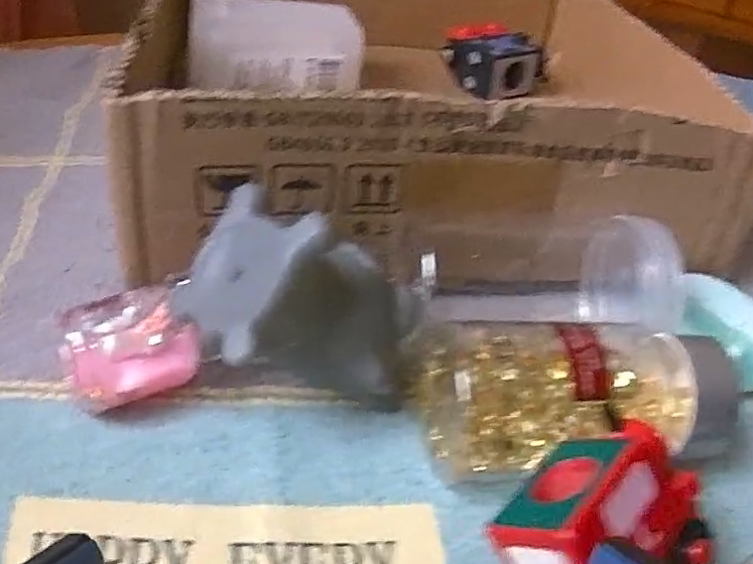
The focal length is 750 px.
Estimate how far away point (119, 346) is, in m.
0.21
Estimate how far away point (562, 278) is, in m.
0.28
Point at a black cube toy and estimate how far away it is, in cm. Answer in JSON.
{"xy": [492, 56], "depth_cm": 37.2}
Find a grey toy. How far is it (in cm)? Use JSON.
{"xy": [295, 303], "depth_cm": 18.9}
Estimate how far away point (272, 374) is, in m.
0.24
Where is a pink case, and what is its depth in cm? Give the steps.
Location: (129, 348)
Edges: (114, 296), (145, 399)
Apparent size = sqrt((145 - 114)^2 + (399 - 296)^2) = 108 px
True size: about 3.3 cm
Depth = focal length * true size / apparent size = 750 * 3.3 / 108 = 22.9 cm
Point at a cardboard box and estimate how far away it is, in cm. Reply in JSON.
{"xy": [436, 172], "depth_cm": 24.3}
